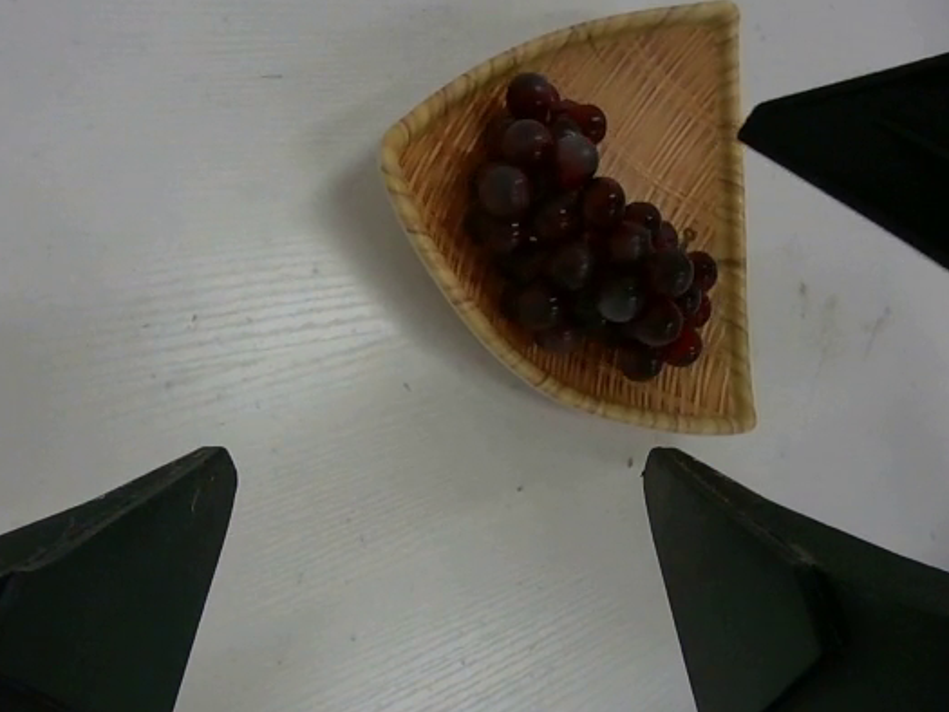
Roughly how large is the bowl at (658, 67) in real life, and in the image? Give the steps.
Real size: about 18.0 cm
Opposite edges: (557, 32), (572, 406)
Size in pixels = sqrt((572 - 557)^2 + (406 - 32)^2) = 374 px
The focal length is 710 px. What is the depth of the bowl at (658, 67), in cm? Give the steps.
Distance from the camera = focal length * real size / size in pixels = 710 * 18.0 / 374 = 34.2 cm
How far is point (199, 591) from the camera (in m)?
0.133
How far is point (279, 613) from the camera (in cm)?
27.3
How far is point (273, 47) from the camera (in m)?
0.308
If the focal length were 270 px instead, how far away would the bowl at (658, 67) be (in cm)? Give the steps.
Distance from the camera = focal length * real size / size in pixels = 270 * 18.0 / 374 = 13.0 cm
